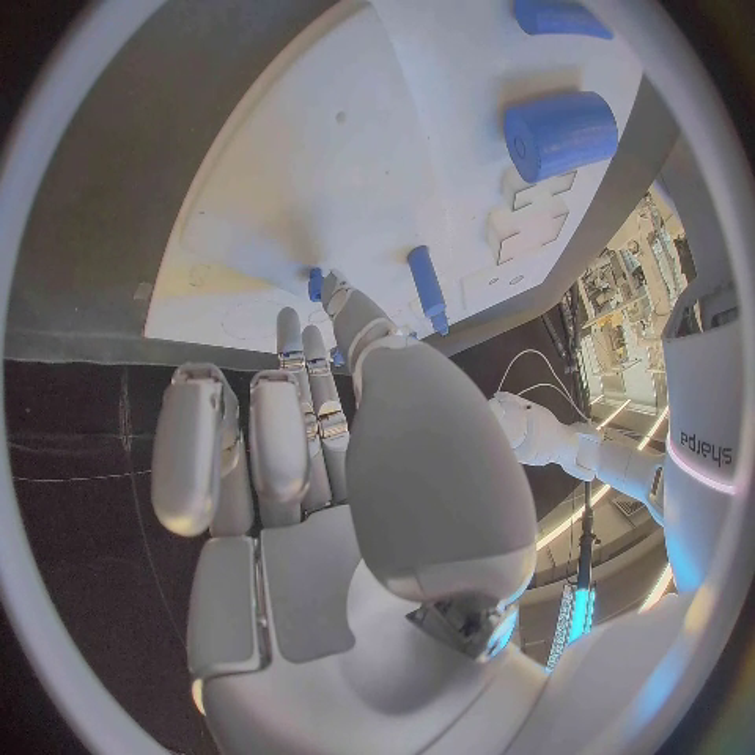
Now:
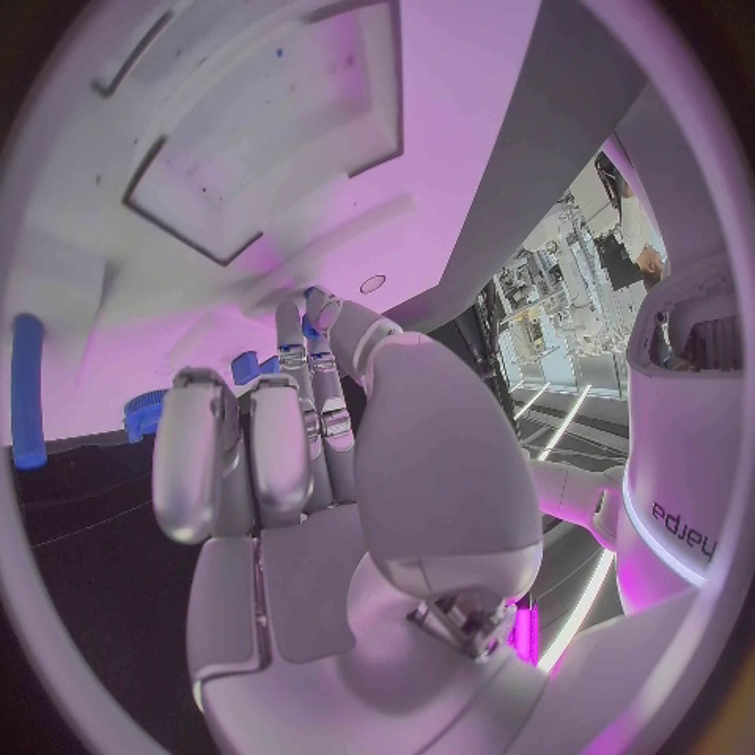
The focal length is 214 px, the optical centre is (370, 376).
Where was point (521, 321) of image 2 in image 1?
[604, 326]
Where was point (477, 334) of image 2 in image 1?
[563, 333]
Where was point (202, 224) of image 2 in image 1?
[505, 251]
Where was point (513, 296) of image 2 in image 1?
[596, 299]
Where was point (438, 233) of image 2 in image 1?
[550, 255]
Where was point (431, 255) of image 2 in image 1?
[544, 266]
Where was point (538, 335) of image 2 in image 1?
[621, 344]
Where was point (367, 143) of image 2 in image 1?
[547, 237]
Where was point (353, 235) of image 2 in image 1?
[520, 257]
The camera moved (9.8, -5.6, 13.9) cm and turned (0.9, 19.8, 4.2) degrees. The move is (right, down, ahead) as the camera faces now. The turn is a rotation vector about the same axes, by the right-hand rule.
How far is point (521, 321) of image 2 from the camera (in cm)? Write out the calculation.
In image 1: (604, 326)
Lens distortion: too large to triangulate
Estimated depth ≈ 277.4 cm
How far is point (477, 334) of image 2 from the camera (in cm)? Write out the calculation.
In image 1: (563, 333)
Lens distortion: too large to triangulate
Estimated depth ≈ 69.1 cm
